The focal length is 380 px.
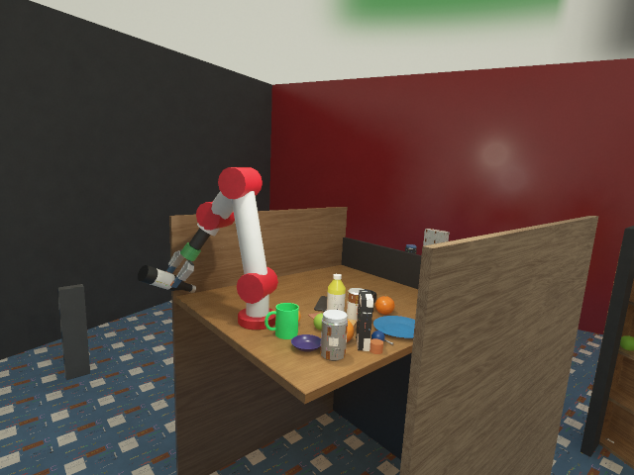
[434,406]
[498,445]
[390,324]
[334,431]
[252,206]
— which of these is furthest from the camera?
[334,431]

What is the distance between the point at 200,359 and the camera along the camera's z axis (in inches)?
66.11

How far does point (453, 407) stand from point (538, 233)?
46.2 centimetres

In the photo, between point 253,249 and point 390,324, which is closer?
point 253,249

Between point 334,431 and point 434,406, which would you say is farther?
point 334,431

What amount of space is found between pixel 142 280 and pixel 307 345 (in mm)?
638

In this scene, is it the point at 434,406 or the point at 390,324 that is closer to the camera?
the point at 434,406

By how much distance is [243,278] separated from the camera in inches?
49.75

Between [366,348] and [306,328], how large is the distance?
240mm

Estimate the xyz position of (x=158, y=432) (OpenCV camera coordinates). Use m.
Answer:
(-0.870, 1.071, 2.078)

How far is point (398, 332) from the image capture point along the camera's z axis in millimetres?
1303

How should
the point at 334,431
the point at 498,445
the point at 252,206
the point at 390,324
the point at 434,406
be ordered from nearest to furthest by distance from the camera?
the point at 434,406, the point at 498,445, the point at 252,206, the point at 390,324, the point at 334,431

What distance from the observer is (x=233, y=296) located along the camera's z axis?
158.5 cm

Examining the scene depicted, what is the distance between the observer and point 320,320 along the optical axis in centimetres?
127.4

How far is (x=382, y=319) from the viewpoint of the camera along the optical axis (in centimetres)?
138.5

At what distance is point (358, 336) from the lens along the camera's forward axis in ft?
3.855

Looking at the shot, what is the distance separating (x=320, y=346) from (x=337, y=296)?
11.14 inches

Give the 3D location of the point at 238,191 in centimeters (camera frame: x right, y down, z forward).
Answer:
(-25.2, -14.8, 121.6)

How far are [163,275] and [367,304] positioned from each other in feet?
2.488

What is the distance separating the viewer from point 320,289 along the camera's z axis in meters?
1.724

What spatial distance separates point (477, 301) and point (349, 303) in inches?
24.80

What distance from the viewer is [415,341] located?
65.8cm

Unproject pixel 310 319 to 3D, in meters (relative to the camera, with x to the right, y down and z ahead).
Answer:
(-0.024, 0.299, 1.388)
